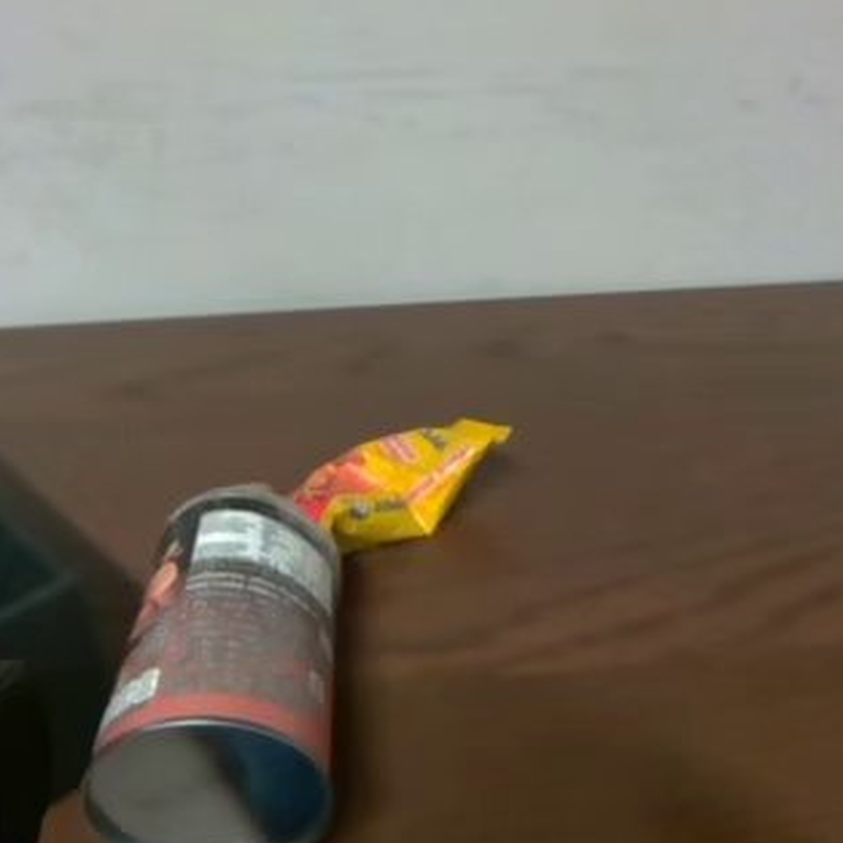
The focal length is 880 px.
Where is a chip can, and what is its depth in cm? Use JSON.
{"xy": [206, 785], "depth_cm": 23.2}
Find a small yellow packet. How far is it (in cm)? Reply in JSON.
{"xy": [378, 496], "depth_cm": 37.3}
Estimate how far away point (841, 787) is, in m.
0.277
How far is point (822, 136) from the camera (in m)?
0.573
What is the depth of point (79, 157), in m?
0.538
